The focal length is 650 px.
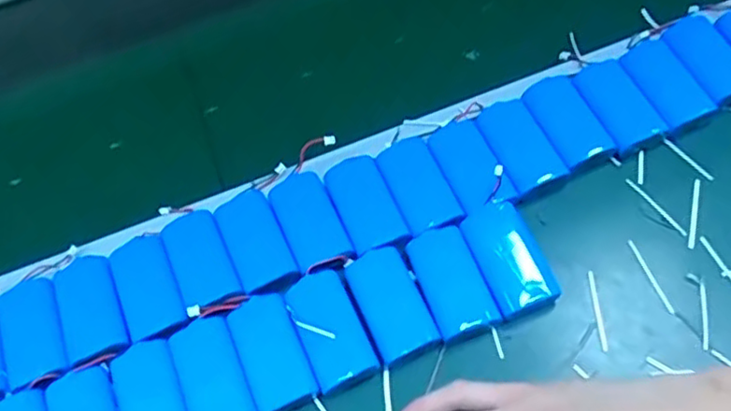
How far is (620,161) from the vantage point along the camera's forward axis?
43.1 cm

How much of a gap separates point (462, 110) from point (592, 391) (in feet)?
0.698

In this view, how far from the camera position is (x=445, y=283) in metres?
0.394

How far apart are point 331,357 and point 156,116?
25.3cm

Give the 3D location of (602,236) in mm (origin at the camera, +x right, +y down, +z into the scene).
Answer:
(149, 20, 408)

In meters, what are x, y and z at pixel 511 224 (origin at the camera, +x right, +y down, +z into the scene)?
(0.091, 0.012, 0.403)

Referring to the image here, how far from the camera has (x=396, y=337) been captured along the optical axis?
383mm

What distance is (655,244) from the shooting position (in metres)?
0.402

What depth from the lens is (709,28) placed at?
45.1 cm

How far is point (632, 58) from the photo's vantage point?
0.453 metres

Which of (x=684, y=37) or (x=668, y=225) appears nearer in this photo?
(x=668, y=225)

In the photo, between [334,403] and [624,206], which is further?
[624,206]

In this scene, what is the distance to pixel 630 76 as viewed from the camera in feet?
1.464

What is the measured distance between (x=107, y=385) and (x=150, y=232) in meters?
0.106

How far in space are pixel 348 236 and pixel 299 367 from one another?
0.088 metres

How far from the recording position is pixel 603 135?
424 millimetres

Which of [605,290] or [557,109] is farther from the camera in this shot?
[557,109]

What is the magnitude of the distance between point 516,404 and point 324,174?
0.194 metres

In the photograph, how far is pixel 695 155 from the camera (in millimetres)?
424

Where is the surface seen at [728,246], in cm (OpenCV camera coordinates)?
(22.0, 2.5, 39.3)

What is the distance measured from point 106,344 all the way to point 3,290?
0.283 feet
